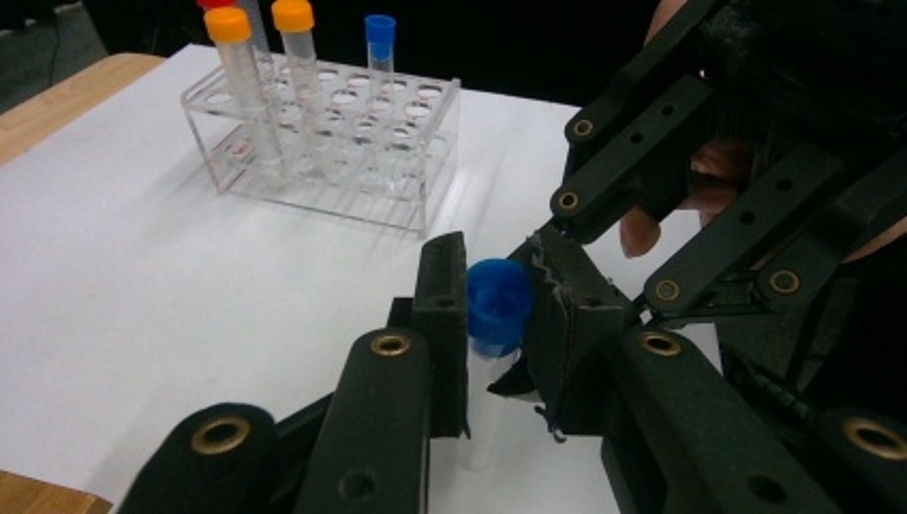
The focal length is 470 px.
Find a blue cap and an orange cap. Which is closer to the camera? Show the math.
Blue cap: at (499, 290), depth: about 8.8 cm
Orange cap: at (227, 26), depth: about 24.0 cm
Comparison: 8.8 < 24.0
Closer: blue cap
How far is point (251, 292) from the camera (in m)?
0.270
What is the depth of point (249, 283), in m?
0.275
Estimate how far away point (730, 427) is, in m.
0.053
